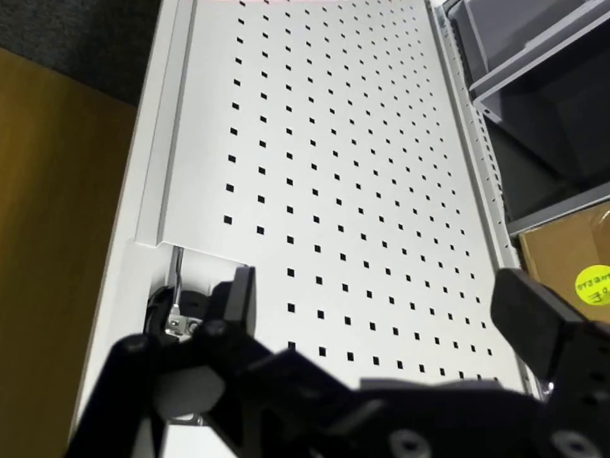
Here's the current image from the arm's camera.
between the perforated door located at <332, 191> and the grey crate located at <548, 53> which is further from camera
the grey crate
What is the distance between the grey crate located at <548, 53> and the perforated door located at <332, 191>, measured point to point?
0.607 meters
The spot at <513, 243> vs the spot at <25, 134>, which is nearer the lens?
the spot at <513, 243>
How far from the camera would you say the spot at <196, 406> is?
0.109 meters
Based on this photo, what's the distance between the spot at <177, 38> and the spot at <594, 102>?
1.322 meters
Could you estimate how far the spot at <177, 38> is from the camera?
0.496 meters
